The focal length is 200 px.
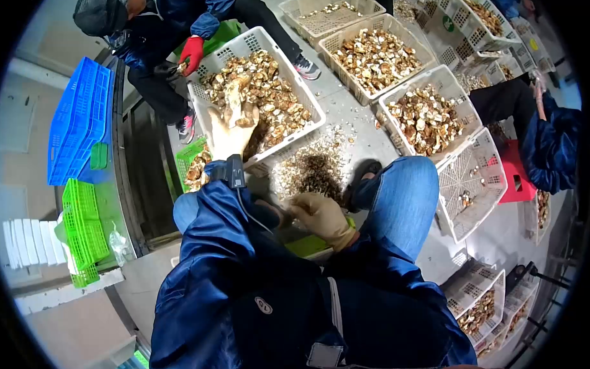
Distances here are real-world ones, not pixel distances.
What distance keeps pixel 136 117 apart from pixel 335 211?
47.17 inches

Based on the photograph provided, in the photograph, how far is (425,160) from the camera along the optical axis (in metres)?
0.332

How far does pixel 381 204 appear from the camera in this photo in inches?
15.31

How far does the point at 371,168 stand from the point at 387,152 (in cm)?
12.6

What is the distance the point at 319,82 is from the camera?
0.829 meters

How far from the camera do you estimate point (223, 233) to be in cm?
32.6

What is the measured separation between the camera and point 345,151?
0.824 meters

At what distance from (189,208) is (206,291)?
0.283 meters

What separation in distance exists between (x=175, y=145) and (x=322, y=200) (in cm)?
94.0

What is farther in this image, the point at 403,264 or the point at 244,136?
the point at 244,136

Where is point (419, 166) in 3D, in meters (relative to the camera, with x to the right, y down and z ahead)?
(0.243, -0.033, 0.331)

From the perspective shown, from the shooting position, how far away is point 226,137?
0.410m

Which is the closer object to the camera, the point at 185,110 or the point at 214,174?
the point at 214,174

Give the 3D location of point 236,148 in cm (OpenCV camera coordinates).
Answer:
(-13.0, -7.9, 42.3)

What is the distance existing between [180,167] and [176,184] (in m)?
0.091

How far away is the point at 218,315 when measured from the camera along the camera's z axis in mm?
166

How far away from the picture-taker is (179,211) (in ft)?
1.386

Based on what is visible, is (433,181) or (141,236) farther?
(141,236)

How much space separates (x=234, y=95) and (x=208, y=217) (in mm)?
264

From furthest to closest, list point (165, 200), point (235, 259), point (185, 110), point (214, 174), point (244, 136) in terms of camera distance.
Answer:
point (165, 200), point (185, 110), point (244, 136), point (214, 174), point (235, 259)

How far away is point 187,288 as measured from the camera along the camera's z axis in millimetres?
196

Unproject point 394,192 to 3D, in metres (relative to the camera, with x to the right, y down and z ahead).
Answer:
(0.200, 0.017, 0.360)

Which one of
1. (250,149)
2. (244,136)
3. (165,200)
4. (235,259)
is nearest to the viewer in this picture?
(235,259)
